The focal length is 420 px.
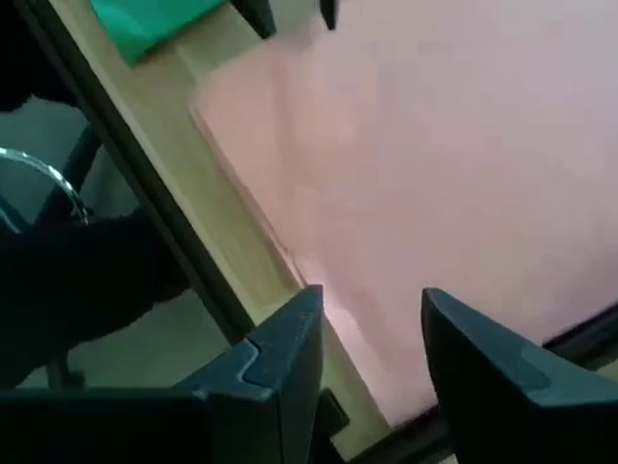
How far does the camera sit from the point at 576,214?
23.3 centimetres

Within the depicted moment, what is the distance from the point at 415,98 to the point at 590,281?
0.491 ft

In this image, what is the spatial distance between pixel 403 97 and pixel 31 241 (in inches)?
18.15

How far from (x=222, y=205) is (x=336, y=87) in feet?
0.337

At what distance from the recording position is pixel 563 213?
0.235m

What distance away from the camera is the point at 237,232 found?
10.59 inches

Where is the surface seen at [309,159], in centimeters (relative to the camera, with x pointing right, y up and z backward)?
(0.1, 4.5, -25.9)

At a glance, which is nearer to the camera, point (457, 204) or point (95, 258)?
point (457, 204)

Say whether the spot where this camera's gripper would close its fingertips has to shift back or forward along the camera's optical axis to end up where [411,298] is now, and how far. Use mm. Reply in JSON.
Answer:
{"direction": "forward", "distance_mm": 143}

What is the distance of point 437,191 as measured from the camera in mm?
247

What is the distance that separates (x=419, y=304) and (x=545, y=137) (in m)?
0.123

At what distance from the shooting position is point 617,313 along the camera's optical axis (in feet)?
0.730

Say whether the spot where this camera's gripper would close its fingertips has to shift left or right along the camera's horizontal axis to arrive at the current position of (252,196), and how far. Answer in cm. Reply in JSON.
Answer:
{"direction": "left", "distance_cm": 5.2}

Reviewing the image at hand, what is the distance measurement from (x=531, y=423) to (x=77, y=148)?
121.3cm

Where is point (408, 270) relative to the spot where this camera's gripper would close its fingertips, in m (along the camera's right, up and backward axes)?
(0.043, -0.004, -0.143)

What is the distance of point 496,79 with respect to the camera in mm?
239

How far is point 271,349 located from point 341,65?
0.222 m

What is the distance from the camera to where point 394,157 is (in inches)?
9.85

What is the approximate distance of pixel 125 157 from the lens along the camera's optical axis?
279mm

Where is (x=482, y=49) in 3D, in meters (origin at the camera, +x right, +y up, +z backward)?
(0.102, 0.107, -0.239)

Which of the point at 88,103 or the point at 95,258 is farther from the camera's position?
the point at 95,258

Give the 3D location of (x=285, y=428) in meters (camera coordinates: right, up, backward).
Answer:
(-0.003, -0.029, -0.061)

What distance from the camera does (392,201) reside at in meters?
0.251

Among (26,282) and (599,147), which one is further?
(26,282)

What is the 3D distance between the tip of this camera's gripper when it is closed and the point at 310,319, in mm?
31
